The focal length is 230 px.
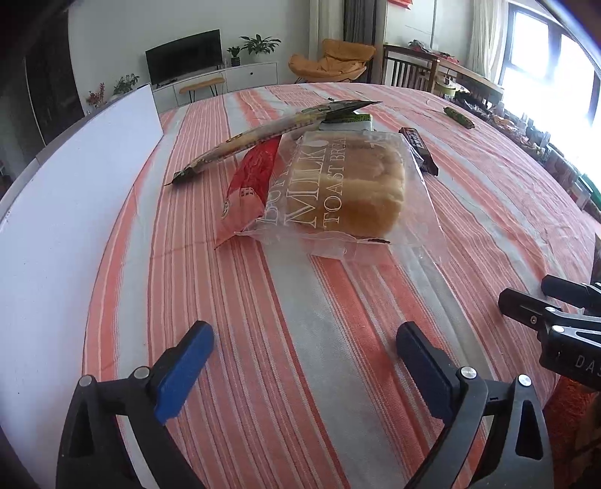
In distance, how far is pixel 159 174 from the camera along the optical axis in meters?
0.215

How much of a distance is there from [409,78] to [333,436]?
2452mm

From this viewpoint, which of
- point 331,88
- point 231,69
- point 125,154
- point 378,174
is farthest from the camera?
point 231,69

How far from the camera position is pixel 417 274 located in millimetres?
136

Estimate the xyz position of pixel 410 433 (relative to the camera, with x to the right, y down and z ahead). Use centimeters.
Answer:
(5.2, 8.5, 8.0)

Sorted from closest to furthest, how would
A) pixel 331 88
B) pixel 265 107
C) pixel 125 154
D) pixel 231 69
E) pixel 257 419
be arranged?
pixel 257 419 → pixel 125 154 → pixel 265 107 → pixel 331 88 → pixel 231 69

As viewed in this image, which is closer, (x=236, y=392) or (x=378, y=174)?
(x=236, y=392)

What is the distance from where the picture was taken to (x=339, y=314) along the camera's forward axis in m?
0.121

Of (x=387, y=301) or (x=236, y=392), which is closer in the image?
(x=236, y=392)

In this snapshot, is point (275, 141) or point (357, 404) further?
point (275, 141)

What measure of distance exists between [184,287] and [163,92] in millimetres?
2813

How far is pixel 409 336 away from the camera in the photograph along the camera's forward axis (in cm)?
9.5

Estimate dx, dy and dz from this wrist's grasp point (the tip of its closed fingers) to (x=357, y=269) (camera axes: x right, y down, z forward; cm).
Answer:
(3.3, -2.8, 0.8)

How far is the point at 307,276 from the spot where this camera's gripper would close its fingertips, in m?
0.025

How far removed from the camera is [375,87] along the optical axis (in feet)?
1.649

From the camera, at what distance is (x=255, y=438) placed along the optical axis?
0.082 m

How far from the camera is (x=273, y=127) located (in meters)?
0.192

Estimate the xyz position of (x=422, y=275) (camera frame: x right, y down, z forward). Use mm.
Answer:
(76, 11, 135)

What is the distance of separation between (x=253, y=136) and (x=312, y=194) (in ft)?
0.412

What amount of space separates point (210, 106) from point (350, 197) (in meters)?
0.439

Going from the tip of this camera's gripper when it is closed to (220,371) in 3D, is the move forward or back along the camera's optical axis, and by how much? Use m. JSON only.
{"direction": "back", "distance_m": 0.029}

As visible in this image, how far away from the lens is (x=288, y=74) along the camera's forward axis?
206.8 centimetres

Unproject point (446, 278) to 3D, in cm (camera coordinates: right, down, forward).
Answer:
(9.5, 1.3, 13.3)

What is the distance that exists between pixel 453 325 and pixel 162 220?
8.92 inches

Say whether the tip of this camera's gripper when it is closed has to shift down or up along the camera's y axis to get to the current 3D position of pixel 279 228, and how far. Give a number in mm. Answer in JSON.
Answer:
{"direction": "up", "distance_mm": 50}

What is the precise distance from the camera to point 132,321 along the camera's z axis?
0.374ft

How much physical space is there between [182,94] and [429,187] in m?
2.748
